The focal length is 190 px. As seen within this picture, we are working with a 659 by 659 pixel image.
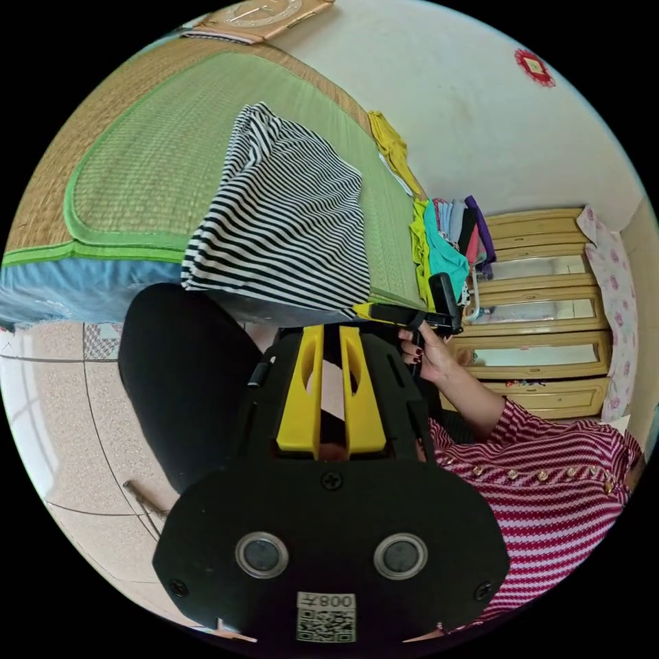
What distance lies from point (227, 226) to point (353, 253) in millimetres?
305

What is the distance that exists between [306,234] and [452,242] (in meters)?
1.61

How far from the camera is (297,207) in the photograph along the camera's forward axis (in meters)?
0.32

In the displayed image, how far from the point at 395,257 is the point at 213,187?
0.64 m

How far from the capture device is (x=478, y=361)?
6.054ft

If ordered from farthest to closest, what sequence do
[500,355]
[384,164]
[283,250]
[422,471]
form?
1. [500,355]
2. [384,164]
3. [283,250]
4. [422,471]

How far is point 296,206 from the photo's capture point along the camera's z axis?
317 mm

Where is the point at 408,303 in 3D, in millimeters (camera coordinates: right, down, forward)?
(301, -129, 731)

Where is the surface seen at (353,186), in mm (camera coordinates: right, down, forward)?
(61, -448, 477)

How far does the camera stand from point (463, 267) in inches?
44.55

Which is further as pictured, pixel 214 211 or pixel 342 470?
pixel 214 211

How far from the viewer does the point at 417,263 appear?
91.0cm

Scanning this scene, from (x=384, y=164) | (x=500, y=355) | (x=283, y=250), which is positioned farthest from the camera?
(x=500, y=355)

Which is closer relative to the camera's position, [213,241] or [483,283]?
[213,241]

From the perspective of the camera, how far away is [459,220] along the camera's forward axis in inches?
53.02

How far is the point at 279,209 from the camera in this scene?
0.29 meters

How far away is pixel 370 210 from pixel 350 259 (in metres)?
0.30

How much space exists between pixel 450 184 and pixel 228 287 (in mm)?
2135

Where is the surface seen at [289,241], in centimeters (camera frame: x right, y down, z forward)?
(-7.7, -16.2, 30.7)

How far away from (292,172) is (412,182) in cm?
109.8

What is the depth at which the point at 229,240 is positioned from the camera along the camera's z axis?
22.7cm

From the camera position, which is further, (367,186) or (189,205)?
(367,186)

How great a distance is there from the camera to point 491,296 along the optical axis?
5.519 feet
